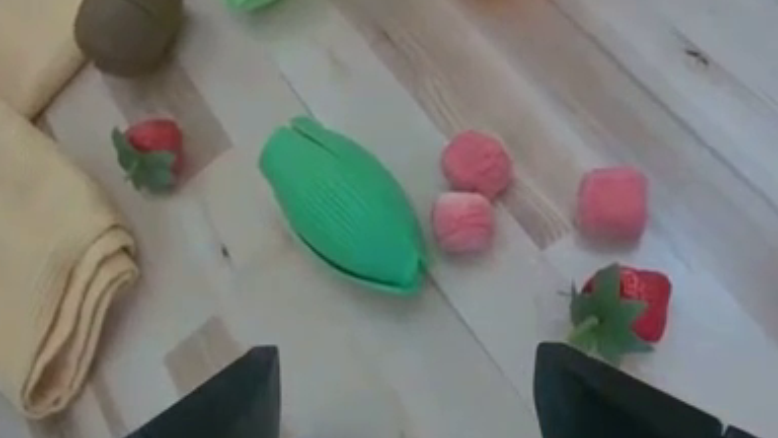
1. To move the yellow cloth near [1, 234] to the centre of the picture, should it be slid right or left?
Right
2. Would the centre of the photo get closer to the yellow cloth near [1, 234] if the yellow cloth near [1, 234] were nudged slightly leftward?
No
